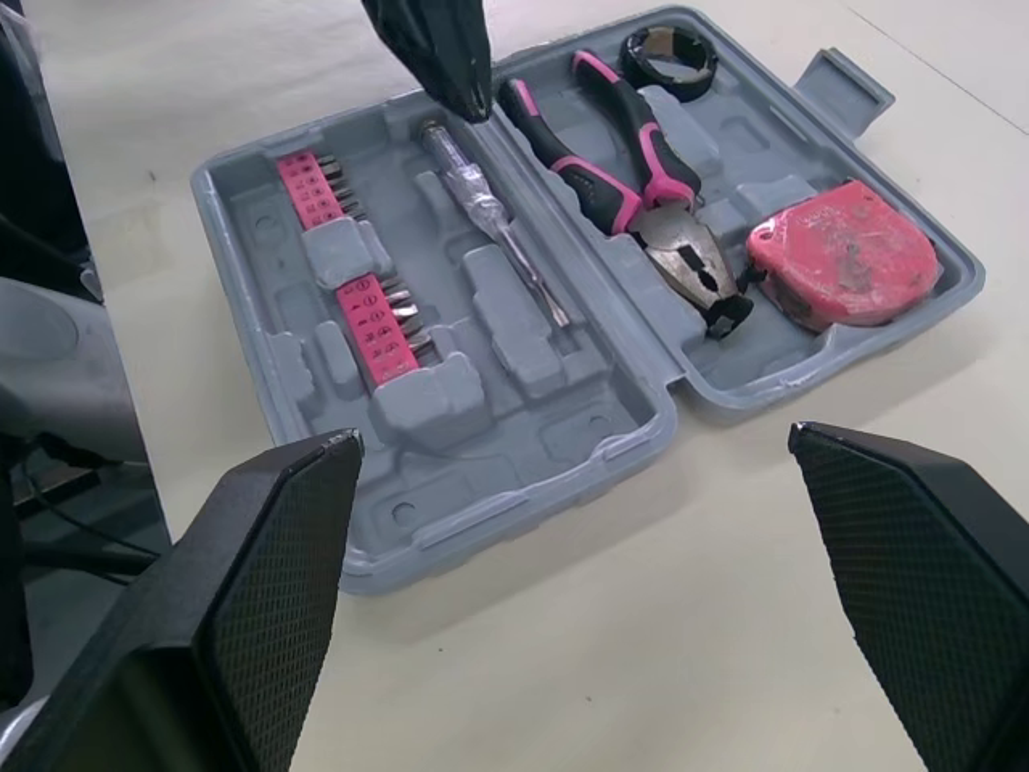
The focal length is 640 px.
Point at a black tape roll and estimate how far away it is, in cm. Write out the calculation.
Position in the image: (692, 55)
Endpoints: (622, 47), (715, 73)
Size in pixels = √((715 - 622)² + (73 - 47)²) = 97 px
True size ≈ 4.5 cm
Distance = focal length × true size / size in pixels = 640 × 4.5 / 97 = 29.7 cm
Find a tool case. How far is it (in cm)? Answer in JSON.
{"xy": [526, 417], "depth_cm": 21.4}
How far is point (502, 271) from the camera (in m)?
0.238
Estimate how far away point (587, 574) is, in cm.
19.8
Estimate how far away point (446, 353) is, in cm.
22.5
